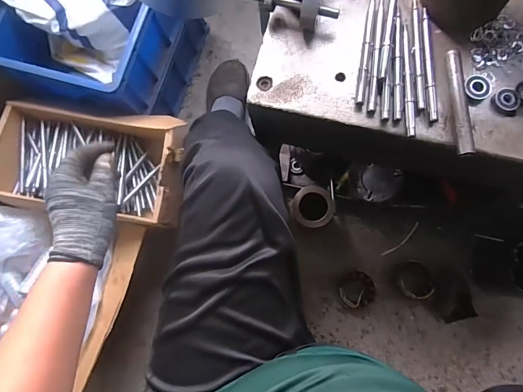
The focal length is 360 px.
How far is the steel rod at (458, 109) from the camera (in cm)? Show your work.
Opposite edges: (449, 50), (467, 156)
Actual span ≈ 13.6 cm
Span in pixels = √((467 − 449)² + (156 − 50)²) = 108 px
Depth = focal length × actual span ÷ span in pixels = 360 × 13.6 ÷ 108 = 45.3 cm
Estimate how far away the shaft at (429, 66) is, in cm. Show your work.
Opposite edges: (424, 9), (432, 124)
Actual span ≈ 15.2 cm
Span in pixels = √((432 − 424)² + (124 − 9)²) = 115 px
Depth = focal length × actual span ÷ span in pixels = 360 × 15.2 ÷ 115 = 47.6 cm
